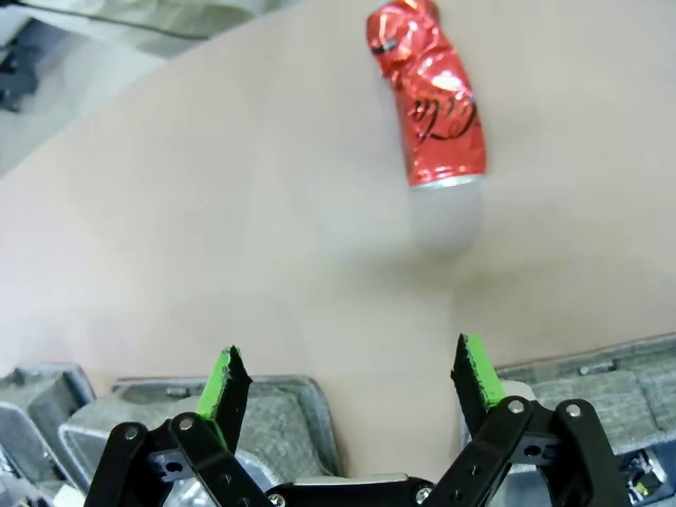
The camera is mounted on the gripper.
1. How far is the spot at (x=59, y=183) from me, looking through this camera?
Approximately 0.378 meters
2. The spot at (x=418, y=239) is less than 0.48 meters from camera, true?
Yes
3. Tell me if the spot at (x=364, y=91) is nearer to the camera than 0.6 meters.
Yes
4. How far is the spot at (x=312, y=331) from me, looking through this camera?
Approximately 0.309 meters
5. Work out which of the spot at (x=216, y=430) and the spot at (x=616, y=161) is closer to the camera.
The spot at (x=216, y=430)
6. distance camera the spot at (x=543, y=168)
Approximately 0.235 meters
